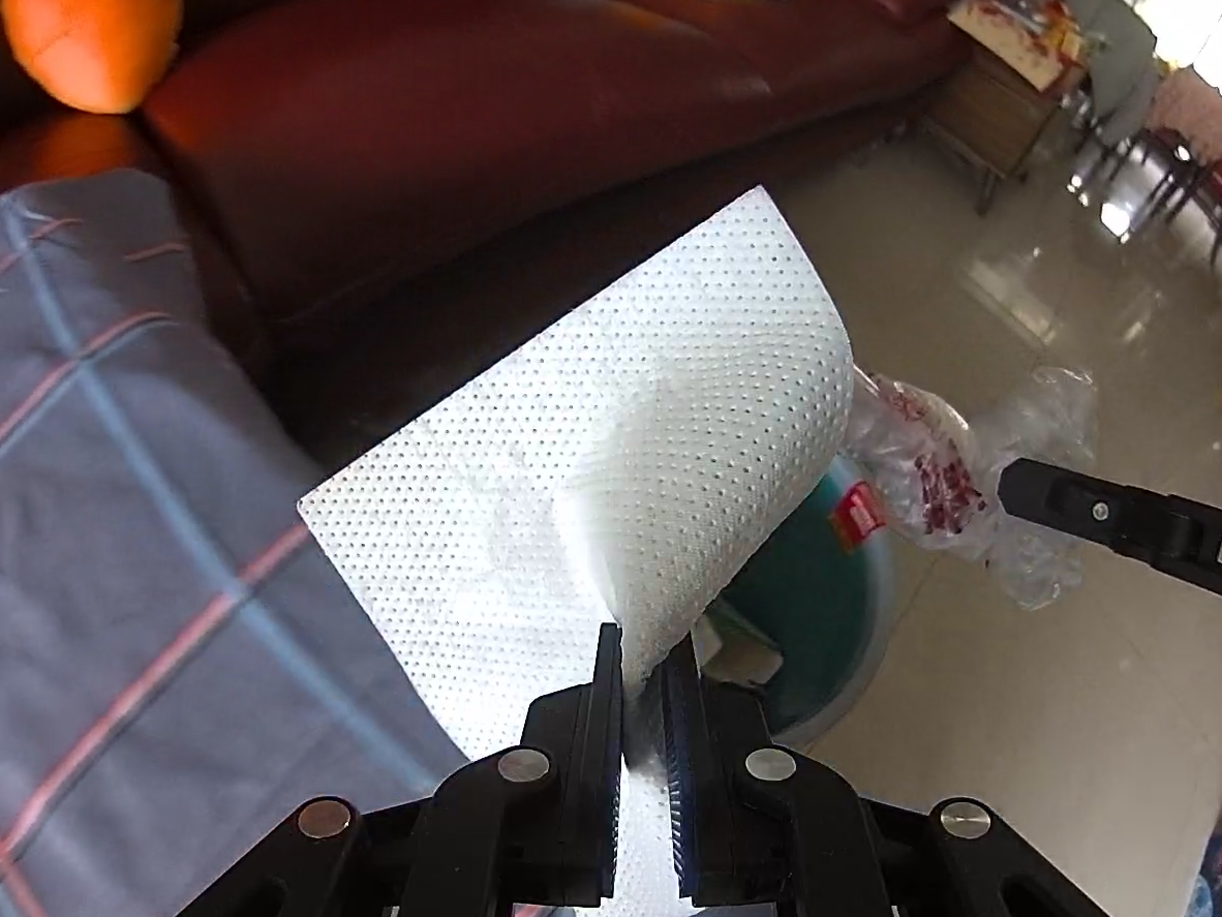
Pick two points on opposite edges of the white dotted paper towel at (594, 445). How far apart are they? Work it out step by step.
Physical span: about 5.9 cm
Edges: (525, 345), (704, 606)
Apparent span = sqrt((704 - 525)^2 + (606 - 345)^2) = 316 px
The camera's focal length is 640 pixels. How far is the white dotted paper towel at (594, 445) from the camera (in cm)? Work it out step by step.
Distance = focal length * physical span / apparent span = 640 * 5.9 / 316 = 11.9 cm
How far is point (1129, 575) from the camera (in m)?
0.954
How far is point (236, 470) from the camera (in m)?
0.212
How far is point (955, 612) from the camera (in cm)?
82.9
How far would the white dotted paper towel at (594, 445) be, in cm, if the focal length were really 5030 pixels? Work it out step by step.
Distance = focal length * physical span / apparent span = 5030 * 5.9 / 316 = 93.9 cm
